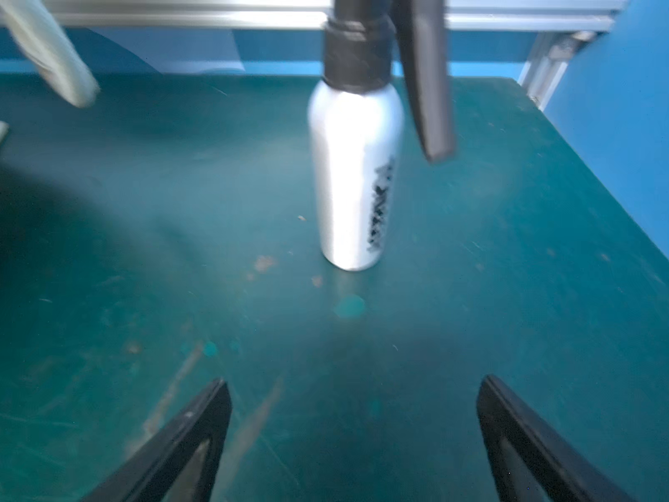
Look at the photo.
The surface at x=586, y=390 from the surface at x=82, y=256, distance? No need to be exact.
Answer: 35 centimetres
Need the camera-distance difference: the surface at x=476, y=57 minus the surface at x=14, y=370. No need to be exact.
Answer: 21 centimetres
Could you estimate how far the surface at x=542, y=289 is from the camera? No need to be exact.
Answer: 20 centimetres
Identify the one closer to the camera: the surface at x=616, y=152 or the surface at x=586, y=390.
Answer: the surface at x=586, y=390
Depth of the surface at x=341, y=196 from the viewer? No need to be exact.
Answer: 16 centimetres
